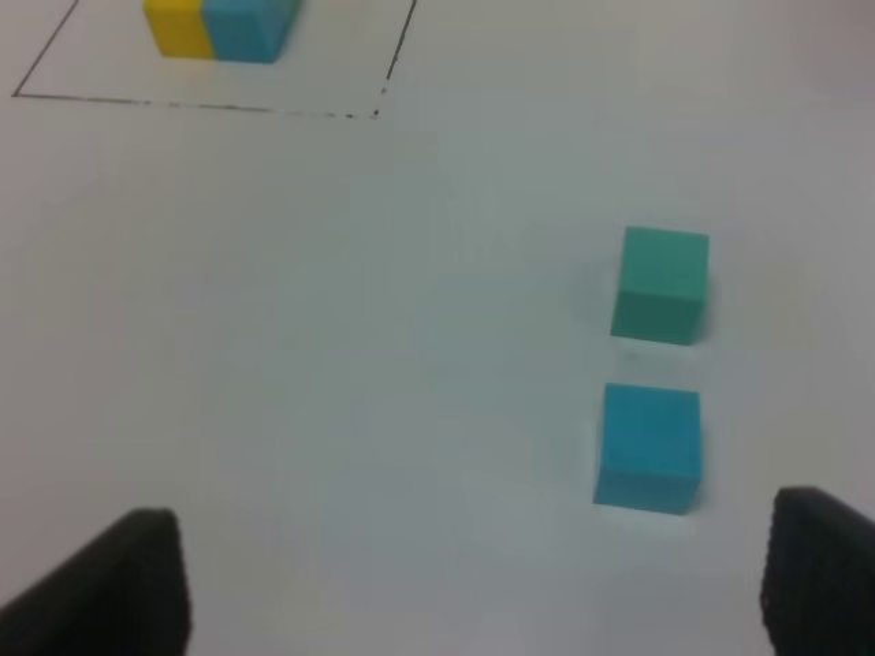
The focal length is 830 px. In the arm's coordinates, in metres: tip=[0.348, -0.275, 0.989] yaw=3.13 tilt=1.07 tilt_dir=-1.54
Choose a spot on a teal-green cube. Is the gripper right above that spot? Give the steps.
Teal-green cube: at (661, 284)
Where the gripper would land: below the image
Offset right in the image ≈ 0.094 m
Offset up in the image ≈ 0.202 m
Image right, in the arm's axes = (cos(yaw), sin(yaw)) = (cos(3.13), sin(3.13)) = (-1.000, 0.012)
Image up, in the arm's axes = (-sin(yaw), cos(yaw)) = (-0.012, -1.000)
Move = offset right × image right + offset up × image up = 0.094 × (-1.000, 0.012) + 0.202 × (-0.012, -1.000) = (-0.096, -0.201) m
New position = tip + move = (0.348, -0.275) + (-0.096, -0.201) = (0.252, -0.476) m
Distance to move = √((-0.096)² + (-0.201)²) = 0.223 m
Lined up (within 0.02 m)? 0.223 ≥ 0.02, so no
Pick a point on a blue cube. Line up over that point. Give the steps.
Blue cube: at (650, 447)
Where the gripper would land: below the image
Offset right in the image ≈ 0.075 m
Offset up in the image ≈ 0.121 m
Image right, in the arm's axes = (cos(yaw), sin(yaw)) = (cos(3.13), sin(3.13)) = (-1.000, 0.012)
Image up, in the arm's axes = (-sin(yaw), cos(yaw)) = (-0.012, -1.000)
Move = offset right × image right + offset up × image up = 0.075 × (-1.000, 0.012) + 0.121 × (-0.012, -1.000) = (-0.076, -0.120) m
New position = tip + move = (0.348, -0.275) + (-0.076, -0.120) = (0.272, -0.395) m
Distance to move = √((-0.076)² + (-0.120)²) = 0.142 m
Already lined up (within 0.02 m)? 0.142 ≥ 0.02, so no
